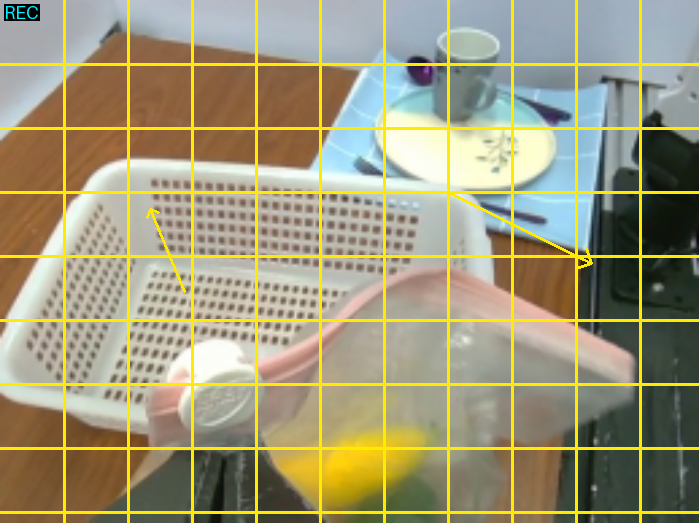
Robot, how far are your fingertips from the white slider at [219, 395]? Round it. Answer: Around 0.04 m.
